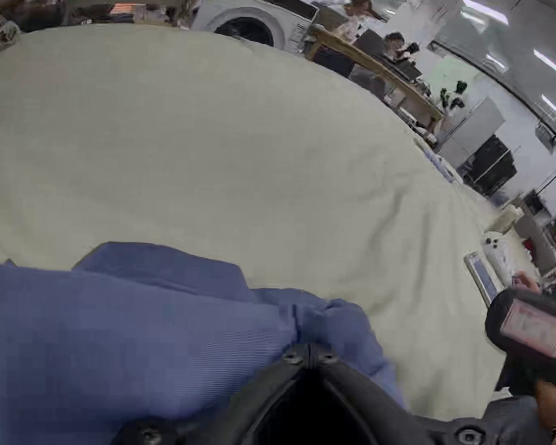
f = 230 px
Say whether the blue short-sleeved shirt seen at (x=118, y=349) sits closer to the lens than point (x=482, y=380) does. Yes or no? yes
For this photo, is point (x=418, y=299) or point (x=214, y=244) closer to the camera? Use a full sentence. Of point (x=418, y=299) and point (x=214, y=244), the one in front from the camera's view is point (x=214, y=244).
